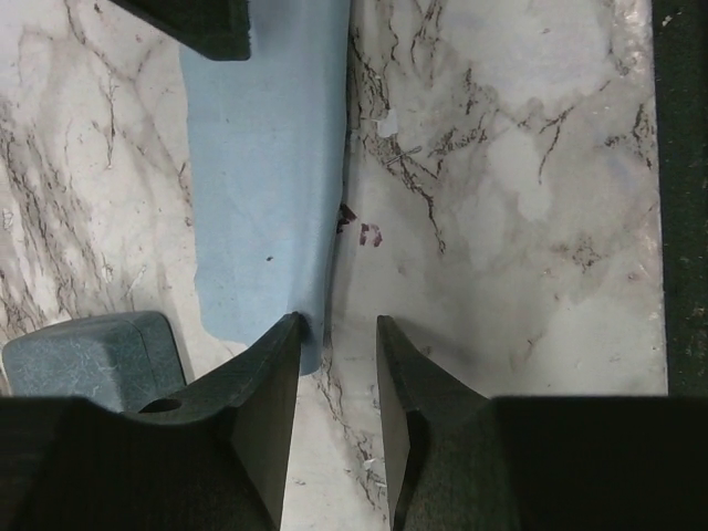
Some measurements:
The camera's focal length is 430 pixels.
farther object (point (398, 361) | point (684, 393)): point (684, 393)
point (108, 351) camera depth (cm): 16.1
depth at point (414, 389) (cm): 8.4
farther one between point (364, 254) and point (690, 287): point (364, 254)
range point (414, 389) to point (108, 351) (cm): 13.0
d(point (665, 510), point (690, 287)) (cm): 11.6
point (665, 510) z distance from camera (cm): 2.8
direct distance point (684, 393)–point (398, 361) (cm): 8.9
